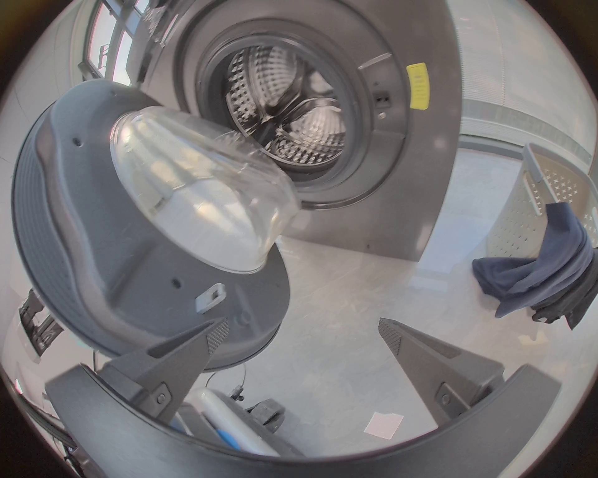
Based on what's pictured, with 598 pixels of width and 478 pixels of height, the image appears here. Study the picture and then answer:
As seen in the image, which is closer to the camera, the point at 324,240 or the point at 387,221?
the point at 387,221

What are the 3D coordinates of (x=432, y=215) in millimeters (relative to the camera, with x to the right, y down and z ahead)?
(257, -45, 257)

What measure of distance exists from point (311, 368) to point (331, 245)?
41.9 centimetres

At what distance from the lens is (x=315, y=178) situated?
0.324 meters

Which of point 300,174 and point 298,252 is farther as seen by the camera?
point 298,252

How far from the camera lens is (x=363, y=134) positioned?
19.6cm

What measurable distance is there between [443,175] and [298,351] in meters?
0.578

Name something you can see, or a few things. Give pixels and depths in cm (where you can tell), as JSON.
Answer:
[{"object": "navy garment", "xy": [543, 267]}, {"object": "small white paper scrap", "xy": [383, 425]}, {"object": "drum", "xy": [286, 106], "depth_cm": 45.1}]

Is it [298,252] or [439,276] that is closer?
[439,276]

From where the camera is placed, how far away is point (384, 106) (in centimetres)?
14.9

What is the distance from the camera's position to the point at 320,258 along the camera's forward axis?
2.004 ft

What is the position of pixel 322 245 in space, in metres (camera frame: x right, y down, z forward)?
(0.093, 0.026, 0.635)

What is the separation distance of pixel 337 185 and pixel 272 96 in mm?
442

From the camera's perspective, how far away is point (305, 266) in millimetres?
621

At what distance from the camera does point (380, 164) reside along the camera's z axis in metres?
0.228

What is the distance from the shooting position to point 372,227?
381 mm

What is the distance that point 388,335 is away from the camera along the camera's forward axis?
87 millimetres

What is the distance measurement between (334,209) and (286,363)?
499 mm
